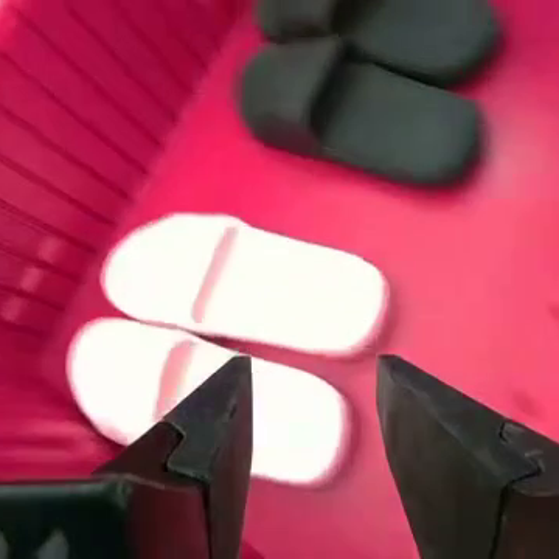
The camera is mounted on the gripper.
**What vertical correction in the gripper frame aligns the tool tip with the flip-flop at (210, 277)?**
3.1 in down.

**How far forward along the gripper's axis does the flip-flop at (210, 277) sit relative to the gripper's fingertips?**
11.3 in.

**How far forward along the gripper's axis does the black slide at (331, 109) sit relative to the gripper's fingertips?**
13.8 in.

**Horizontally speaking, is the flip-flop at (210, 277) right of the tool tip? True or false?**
False.

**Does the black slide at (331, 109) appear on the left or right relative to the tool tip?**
Right.

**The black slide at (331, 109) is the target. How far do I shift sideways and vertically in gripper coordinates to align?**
1.6 in to the right and 2.0 in up.

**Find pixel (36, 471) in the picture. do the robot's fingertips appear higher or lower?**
Higher.

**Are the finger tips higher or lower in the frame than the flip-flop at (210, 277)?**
Lower.

